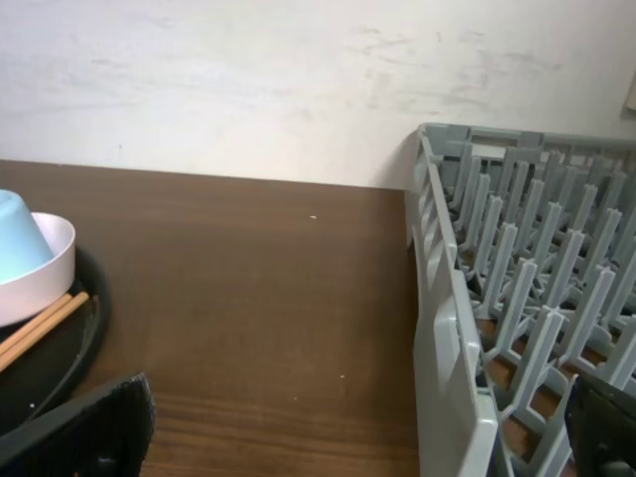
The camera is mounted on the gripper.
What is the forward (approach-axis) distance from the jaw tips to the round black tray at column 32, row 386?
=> Around 150 mm.
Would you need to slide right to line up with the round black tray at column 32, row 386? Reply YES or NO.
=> NO.
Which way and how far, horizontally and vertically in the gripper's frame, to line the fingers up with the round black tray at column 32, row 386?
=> 222 mm left / 144 mm down.
